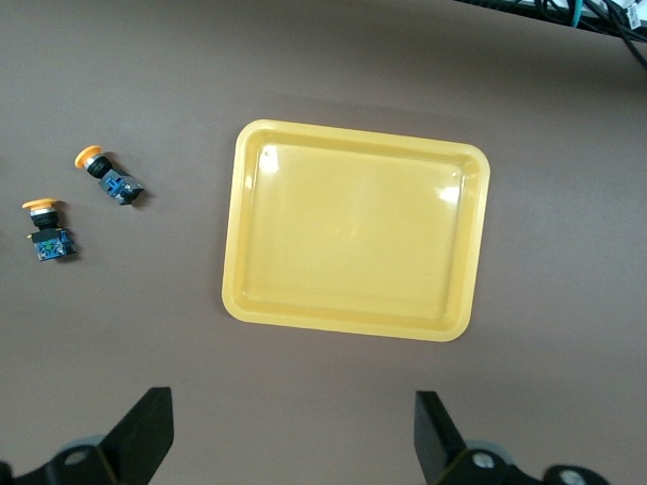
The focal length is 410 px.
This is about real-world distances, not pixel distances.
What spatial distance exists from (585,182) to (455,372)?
1.065 ft

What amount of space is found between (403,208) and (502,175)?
0.479 feet

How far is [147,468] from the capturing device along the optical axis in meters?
0.127

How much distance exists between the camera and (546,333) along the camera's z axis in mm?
584

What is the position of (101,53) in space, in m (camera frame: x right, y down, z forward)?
(-0.298, -0.253, 0.553)

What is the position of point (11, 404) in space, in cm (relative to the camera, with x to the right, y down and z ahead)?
(-43.9, 22.8, 57.2)

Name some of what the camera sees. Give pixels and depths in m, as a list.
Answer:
- yellow tray [354,231]: 0.572 m

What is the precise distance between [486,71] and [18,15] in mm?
631

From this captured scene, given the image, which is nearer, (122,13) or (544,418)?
(122,13)

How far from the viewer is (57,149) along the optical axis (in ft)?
1.831

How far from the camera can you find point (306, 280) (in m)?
0.574

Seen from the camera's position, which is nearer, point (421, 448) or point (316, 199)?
point (421, 448)

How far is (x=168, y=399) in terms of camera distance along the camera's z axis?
147 mm

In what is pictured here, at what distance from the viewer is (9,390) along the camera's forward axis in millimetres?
571

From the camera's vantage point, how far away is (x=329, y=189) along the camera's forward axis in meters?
0.569

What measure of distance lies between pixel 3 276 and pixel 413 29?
2.152 ft

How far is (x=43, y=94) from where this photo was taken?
1.817 feet

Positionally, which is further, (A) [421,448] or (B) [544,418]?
(B) [544,418]
